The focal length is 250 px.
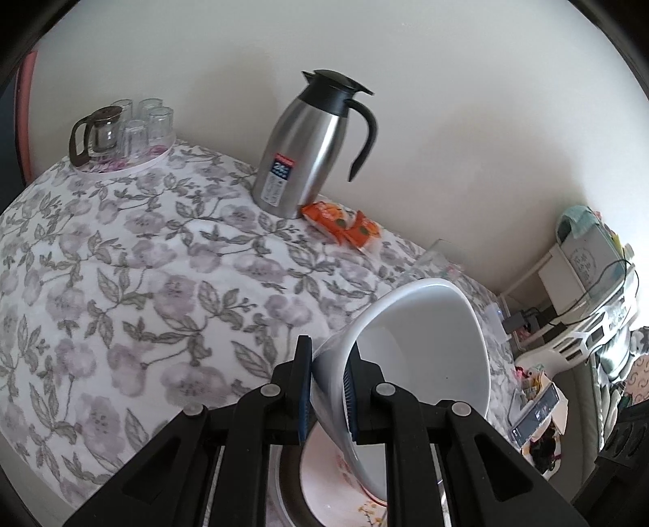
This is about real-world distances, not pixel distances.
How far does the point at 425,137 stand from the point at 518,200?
0.32 meters

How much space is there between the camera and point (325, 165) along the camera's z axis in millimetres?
397

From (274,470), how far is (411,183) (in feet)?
1.92

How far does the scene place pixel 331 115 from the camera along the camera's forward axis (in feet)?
1.07

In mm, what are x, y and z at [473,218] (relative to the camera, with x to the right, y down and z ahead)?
(396, -160, 558)

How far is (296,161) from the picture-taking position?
370 mm

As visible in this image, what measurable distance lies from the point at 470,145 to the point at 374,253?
0.35m

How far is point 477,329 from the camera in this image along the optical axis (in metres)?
0.13

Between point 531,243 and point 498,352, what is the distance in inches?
14.17

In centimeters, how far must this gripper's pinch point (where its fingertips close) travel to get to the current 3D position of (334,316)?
24.0

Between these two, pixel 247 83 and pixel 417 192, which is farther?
pixel 417 192

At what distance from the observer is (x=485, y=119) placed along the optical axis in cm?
37.8

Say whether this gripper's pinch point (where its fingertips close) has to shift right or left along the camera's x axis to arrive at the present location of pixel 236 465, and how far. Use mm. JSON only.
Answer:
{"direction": "left", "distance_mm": 21}

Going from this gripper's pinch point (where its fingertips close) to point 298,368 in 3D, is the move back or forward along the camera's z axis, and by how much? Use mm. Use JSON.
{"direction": "back", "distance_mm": 39}

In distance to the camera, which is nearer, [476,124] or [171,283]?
[171,283]

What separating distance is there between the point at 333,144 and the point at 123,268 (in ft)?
1.22

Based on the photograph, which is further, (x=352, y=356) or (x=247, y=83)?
(x=247, y=83)

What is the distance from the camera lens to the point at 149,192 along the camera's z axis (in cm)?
34.9

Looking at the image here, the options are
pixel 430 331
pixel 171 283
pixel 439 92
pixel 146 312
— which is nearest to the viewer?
pixel 430 331

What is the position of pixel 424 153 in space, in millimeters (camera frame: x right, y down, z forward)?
(225, -280, 470)

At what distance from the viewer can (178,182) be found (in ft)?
1.29

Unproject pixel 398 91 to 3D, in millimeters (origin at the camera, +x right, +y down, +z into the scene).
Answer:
(152, -380, 384)

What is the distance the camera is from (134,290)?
0.830 ft

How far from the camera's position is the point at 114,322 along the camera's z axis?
0.717 feet

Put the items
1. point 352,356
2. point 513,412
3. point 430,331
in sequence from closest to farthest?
1. point 352,356
2. point 430,331
3. point 513,412

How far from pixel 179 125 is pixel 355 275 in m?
0.56

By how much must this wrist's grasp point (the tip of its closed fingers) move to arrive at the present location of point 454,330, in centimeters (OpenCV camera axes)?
(8.2, -0.2, 0.8)
